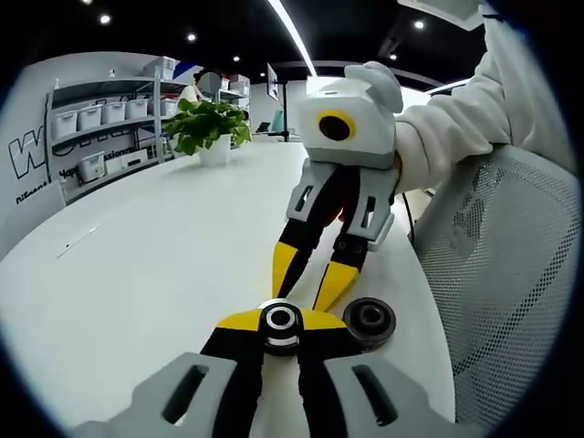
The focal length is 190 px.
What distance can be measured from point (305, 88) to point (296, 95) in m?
0.345

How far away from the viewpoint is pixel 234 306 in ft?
0.498

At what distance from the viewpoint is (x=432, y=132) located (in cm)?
16.4

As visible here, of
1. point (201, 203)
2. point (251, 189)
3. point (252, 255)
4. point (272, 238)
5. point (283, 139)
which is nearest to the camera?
point (252, 255)

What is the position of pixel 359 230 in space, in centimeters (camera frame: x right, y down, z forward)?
(5.2, 0.6, 13.3)

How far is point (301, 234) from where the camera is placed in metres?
0.155

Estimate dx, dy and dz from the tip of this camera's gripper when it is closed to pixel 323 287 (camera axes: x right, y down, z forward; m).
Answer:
(0.022, -0.012, 0.013)

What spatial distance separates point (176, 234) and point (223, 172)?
1.377ft

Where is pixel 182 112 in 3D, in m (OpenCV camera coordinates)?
(-0.438, -0.457, 0.621)

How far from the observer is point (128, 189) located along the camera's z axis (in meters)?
0.525

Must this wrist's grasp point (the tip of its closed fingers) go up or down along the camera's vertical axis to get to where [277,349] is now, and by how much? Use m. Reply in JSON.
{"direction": "down", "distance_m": 0.026}

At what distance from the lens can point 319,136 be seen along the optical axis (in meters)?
0.135

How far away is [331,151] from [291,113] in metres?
5.854

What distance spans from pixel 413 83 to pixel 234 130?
236.44 inches

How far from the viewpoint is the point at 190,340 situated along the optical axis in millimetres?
115

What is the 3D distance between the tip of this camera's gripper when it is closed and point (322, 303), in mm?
23

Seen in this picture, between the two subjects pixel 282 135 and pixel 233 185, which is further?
pixel 282 135

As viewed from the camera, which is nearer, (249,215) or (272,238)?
(272,238)

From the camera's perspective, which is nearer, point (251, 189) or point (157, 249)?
point (157, 249)

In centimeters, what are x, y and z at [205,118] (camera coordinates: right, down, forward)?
(-30.7, -39.3, 60.5)

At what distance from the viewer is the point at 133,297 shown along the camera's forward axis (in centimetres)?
14.2

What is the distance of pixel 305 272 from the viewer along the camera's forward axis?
193 millimetres

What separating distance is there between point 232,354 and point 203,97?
1719 mm

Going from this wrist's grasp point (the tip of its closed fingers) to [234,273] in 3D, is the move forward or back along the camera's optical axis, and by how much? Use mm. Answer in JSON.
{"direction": "forward", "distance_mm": 75}

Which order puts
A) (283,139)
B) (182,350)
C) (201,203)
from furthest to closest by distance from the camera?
(283,139) > (201,203) > (182,350)

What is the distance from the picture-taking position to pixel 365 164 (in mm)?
144

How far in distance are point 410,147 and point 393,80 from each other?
94mm
